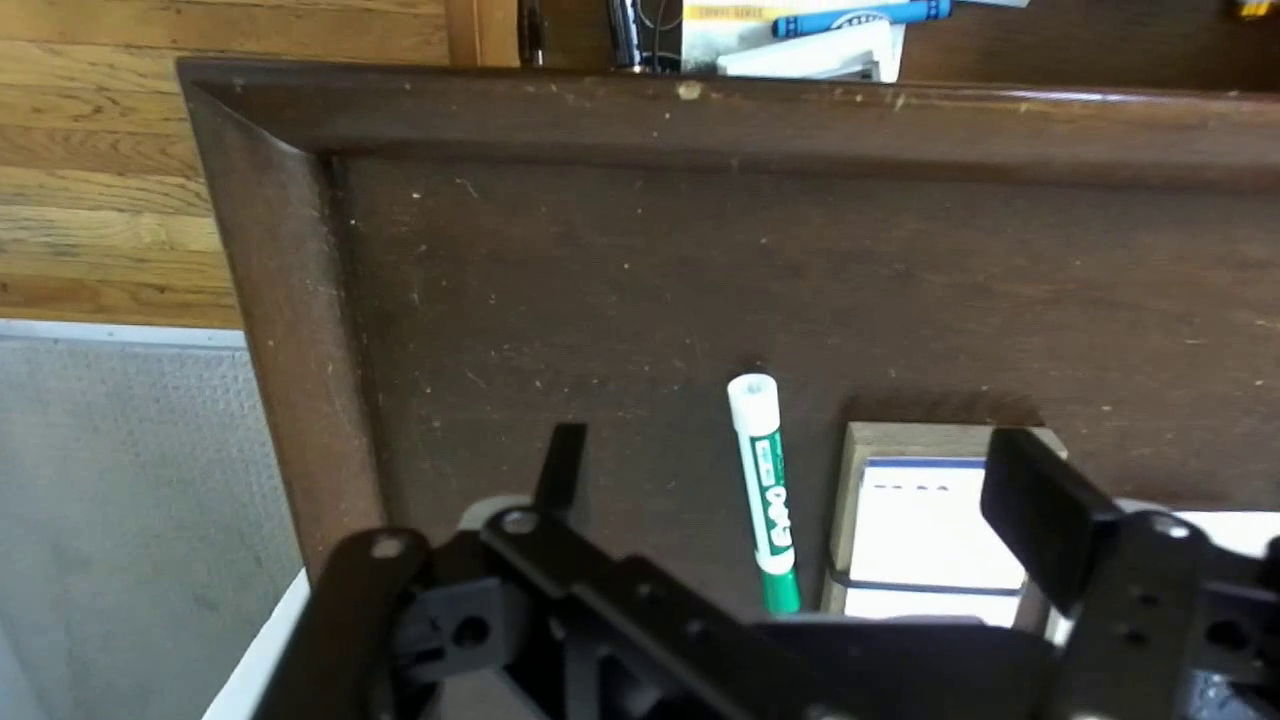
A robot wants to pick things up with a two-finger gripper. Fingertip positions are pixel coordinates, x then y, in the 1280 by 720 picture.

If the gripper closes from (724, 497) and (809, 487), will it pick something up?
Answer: Yes

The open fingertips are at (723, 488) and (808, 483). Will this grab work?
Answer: Yes

